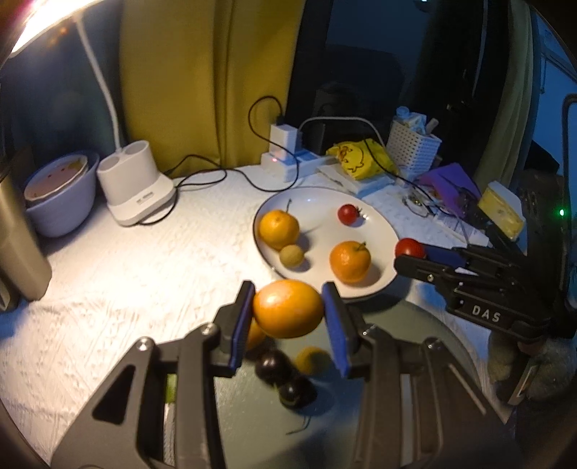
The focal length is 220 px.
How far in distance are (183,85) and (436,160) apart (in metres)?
0.572

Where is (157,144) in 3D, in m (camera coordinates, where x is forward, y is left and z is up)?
(0.286, 0.204, 0.141)

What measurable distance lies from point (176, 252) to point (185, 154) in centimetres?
19.0

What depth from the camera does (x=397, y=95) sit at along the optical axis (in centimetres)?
55.6

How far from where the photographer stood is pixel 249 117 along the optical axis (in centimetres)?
31.9

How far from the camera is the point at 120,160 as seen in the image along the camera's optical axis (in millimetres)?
229

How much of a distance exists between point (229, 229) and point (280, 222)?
7.9 centimetres

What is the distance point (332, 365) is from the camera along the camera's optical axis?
16.2cm

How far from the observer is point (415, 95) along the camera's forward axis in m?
0.604

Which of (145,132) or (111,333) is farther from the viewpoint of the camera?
(145,132)

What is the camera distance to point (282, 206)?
0.936 feet

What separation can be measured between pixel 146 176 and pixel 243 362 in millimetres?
280

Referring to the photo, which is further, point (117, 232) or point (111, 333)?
point (117, 232)

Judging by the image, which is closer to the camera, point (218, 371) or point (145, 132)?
point (218, 371)

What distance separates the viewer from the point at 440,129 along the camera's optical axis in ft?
2.479

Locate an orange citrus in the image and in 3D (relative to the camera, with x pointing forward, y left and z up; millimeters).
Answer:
(287, 308), at (98, 0, -35)

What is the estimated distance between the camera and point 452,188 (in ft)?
1.257

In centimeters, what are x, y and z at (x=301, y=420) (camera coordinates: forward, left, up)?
(12.5, -1.1, -14.4)
